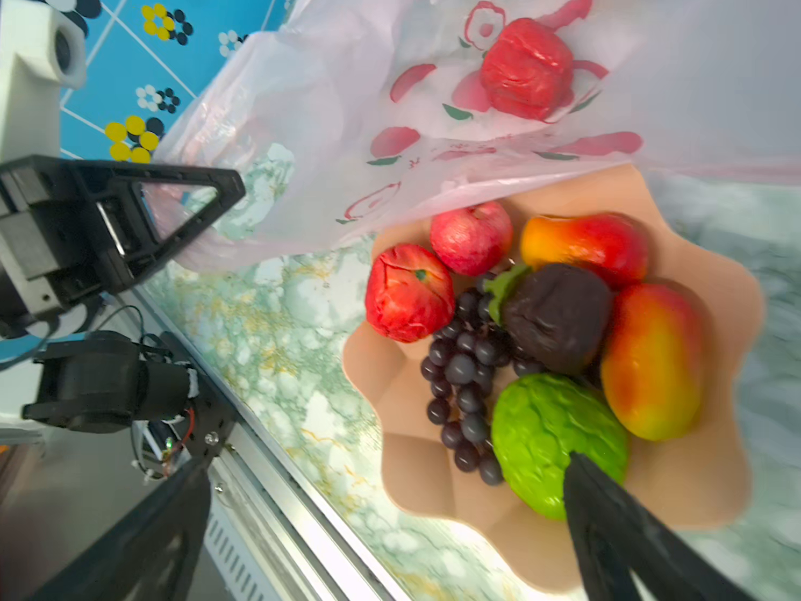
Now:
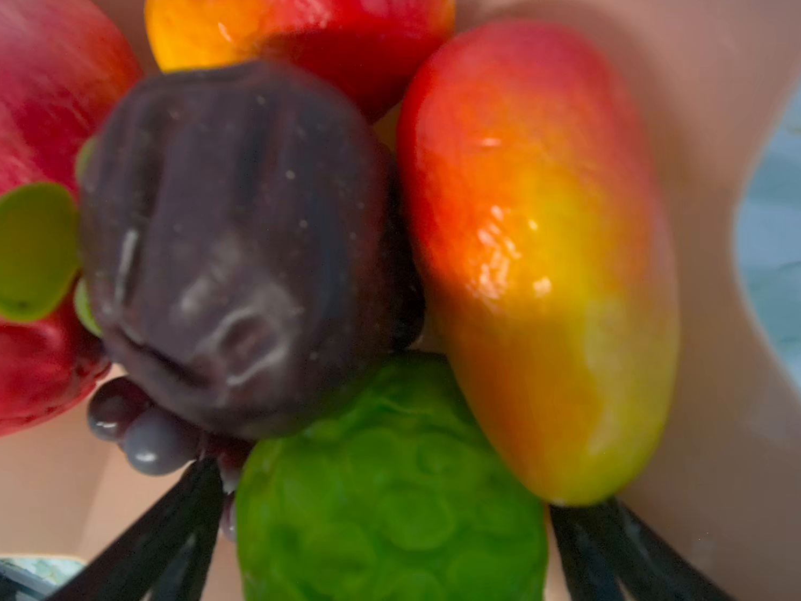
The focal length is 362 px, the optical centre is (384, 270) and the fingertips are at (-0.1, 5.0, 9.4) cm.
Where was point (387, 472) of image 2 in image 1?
[573, 402]
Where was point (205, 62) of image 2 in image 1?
[552, 258]
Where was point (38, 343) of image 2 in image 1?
[448, 309]
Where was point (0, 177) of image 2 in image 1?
[474, 259]
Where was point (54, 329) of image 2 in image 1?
[452, 307]
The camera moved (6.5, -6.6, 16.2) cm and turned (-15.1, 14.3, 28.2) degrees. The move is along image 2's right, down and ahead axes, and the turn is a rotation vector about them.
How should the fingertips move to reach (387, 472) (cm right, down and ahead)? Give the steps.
Match in image 1: (573, 402)
Lens distortion: small
Without the rotation = (573, 402) rotated by (15.1, -14.3, -28.2) degrees = (481, 227)
Parallax in y = 227 - 472 = -245 px
Pixels from centre = 227 - 270 = -43 px
Depth = (focal length × move down - pixels from centre × move ahead) / parallax = (362 × (-6.6) - (-43) × 16.2) / (-245) = (-2389.2 - (-696.6)) / (-245) = -1692.6 / (-245) = 6.9 cm
Right of the camera ≈ 0.1 cm
Down from the camera ≈ 3.6 cm
From the fingertips = (right, down, depth) - fingertips = (0.1, 3.6, 6.9) - (-0.1, 5.0, 9.4) = (0.2, -1.4, -2.5) cm
Between the fingers? no
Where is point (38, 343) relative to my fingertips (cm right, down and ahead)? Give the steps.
Match in image 1: (448, 309)
Lens distortion: small
Without the rotation = (448, 309) rotated by (15.1, -14.3, -28.2) degrees = (348, 203)
Parallax in x = 348 - 38 = 310 px
Pixels from centre = 348 - 384 = -36 px
Depth = (focal length × move right - pixels from centre × move ahead) / parallax = (362 × 6.5 - (-36) × 16.2) / 310 = (2353 - (-583.2)) / 310 = 2936.2 / 310 = 9.5 cm
Right of the camera = (x - centre x) × depth / focal length = (38 - 384) × 9.5 / 362 = -9.1 cm
Down from the camera = (y - centre y) × depth / focal length = (343 - 270) × 9.5 / 362 = 1.9 cm
From the fingertips = (right, down, depth) - fingertips = (-9.1, 1.9, 9.5) - (-0.1, 5.0, 9.4) = (-9.0, -3.1, 0.1) cm
Between the fingers? no
